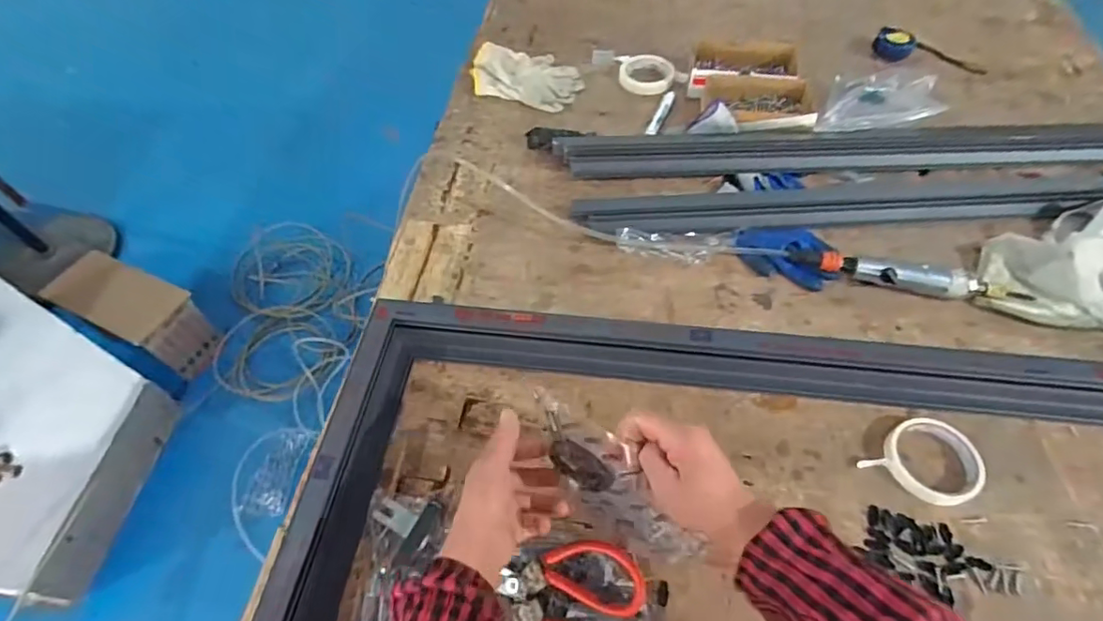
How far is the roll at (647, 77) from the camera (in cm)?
101.1
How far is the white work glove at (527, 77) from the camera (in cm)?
101.2
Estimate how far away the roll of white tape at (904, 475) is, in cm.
58.2
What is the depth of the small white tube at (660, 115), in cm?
95.2
